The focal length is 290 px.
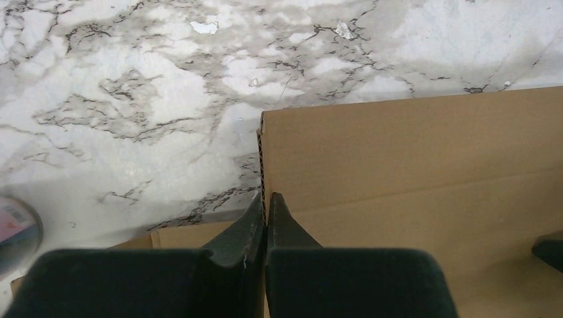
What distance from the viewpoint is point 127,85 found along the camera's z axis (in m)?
0.170

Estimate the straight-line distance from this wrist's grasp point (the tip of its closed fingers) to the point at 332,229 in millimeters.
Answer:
56

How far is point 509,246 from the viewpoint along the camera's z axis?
0.661 feet

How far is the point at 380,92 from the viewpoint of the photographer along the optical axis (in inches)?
7.39

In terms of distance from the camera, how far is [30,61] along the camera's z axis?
0.537 ft

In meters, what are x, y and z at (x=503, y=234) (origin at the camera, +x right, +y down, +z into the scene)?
(0.154, 0.051, 0.200)

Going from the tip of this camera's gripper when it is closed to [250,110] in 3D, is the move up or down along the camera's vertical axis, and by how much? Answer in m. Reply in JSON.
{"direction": "up", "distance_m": 0.051}

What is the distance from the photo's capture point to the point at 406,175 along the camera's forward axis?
187 mm

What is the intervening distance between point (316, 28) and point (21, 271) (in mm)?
233

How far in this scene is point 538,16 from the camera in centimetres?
19.6

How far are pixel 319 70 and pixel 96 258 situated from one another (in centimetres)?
17.0

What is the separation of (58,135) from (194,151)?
0.259 feet

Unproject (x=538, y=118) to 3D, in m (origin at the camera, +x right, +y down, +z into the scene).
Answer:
(0.175, -0.030, 0.197)

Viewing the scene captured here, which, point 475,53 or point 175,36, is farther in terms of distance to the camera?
point 475,53

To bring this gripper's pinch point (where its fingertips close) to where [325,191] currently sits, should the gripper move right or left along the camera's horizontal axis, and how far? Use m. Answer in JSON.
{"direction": "right", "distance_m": 0.033}

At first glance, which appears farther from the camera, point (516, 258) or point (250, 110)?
point (516, 258)

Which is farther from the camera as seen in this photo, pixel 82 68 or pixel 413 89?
pixel 413 89

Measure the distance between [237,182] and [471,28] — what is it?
0.187 metres

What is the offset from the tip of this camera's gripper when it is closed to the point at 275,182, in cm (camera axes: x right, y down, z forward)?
(0.2, -0.6, 2.8)

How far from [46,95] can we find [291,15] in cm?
15.2

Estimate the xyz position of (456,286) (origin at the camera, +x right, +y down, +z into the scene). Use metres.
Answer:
(0.120, 0.087, 0.198)

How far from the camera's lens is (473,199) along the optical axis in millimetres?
195

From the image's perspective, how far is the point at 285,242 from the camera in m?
0.083

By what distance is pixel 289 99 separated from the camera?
181mm

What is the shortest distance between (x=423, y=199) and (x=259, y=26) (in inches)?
6.03
